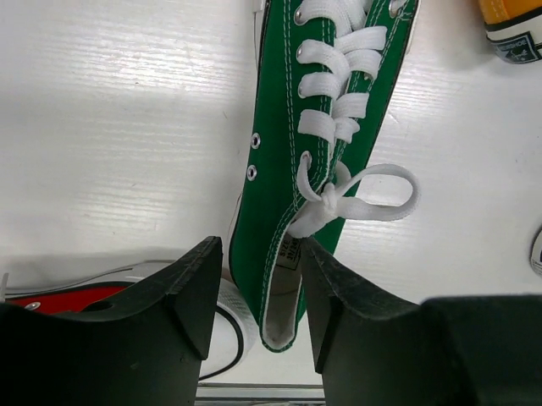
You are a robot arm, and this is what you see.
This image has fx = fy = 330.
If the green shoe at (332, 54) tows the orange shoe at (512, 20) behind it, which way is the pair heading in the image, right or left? Left.
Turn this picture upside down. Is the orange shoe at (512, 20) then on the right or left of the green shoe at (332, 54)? Left.
